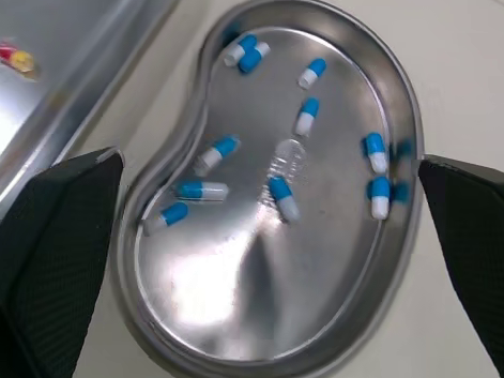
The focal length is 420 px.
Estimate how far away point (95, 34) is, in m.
0.216
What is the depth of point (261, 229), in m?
0.195
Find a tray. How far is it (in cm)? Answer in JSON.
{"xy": [241, 299], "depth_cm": 18.1}
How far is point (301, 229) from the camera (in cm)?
20.0
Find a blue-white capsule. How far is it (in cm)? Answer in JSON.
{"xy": [309, 107], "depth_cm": 22.1}
